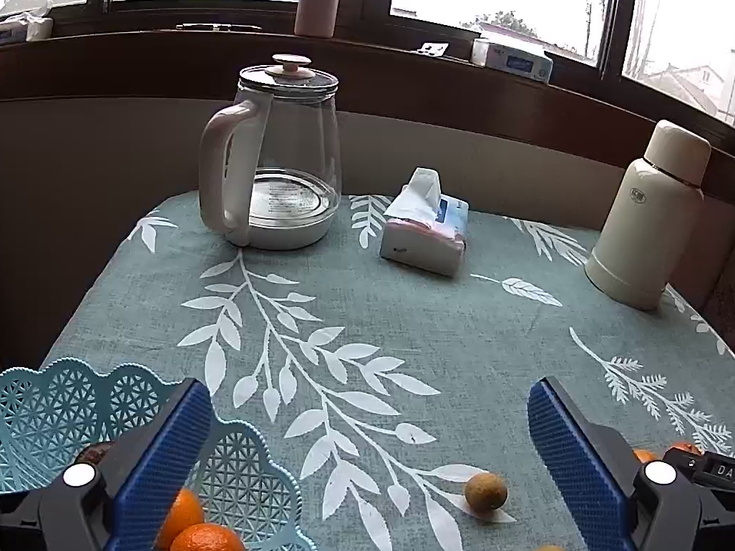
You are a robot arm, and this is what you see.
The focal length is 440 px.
> Does the light blue lattice basket at column 11, row 440 need to be pushed right or left to be horizontally centred in the photo?
right
> Where the light blue lattice basket at column 11, row 440 is the reference, is the tissue pack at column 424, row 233 right or left of it in the photo?
right
> is the tissue pack farther from the camera than the light blue lattice basket at column 11, row 440 or closer? one word please
farther
> Is the width of the tissue pack over 0.053 metres? (Y/N)
Y
> As seen in the frame, should the tissue pack be carried up or down to reach the light blue lattice basket at column 11, row 440?
down
